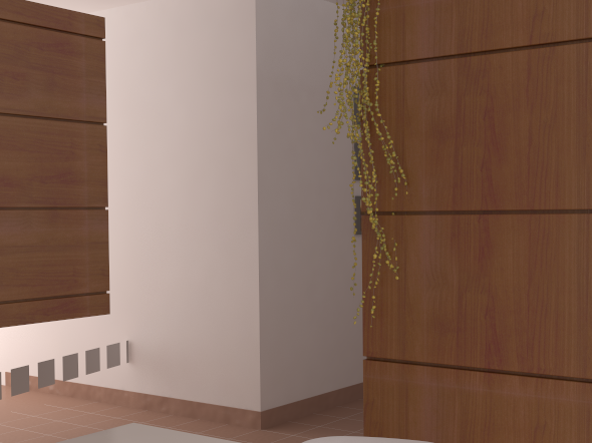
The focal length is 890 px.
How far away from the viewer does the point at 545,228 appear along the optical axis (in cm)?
212

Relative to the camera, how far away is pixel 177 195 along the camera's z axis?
5.34m

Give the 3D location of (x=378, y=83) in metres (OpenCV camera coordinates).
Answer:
(0.22, -0.36, 2.35)

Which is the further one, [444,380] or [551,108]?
[444,380]

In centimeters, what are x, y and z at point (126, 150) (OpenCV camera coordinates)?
(-105, -44, 561)

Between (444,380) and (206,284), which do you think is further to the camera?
(206,284)

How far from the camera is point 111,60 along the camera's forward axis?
5.68 meters

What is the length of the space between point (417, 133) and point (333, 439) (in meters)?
1.20

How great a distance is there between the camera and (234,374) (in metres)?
5.07

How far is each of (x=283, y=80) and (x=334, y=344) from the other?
1646mm

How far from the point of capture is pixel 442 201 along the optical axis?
7.51 feet

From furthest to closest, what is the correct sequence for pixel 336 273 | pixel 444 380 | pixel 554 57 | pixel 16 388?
pixel 336 273
pixel 16 388
pixel 444 380
pixel 554 57

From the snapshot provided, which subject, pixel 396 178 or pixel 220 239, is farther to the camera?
pixel 220 239

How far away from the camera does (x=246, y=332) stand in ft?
16.4

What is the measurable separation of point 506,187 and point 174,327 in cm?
350

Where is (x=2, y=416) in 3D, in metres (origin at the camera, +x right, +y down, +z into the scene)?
(-1.76, 1.17, 5.43)

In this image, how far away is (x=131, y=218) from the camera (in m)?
5.58

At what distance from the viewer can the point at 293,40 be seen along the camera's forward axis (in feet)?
17.1

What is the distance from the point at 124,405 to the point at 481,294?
152 inches

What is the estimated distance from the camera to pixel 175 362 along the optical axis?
17.6 ft

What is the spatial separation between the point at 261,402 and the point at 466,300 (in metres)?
2.90

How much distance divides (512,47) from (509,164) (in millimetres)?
288

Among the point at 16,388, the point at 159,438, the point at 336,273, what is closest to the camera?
the point at 159,438
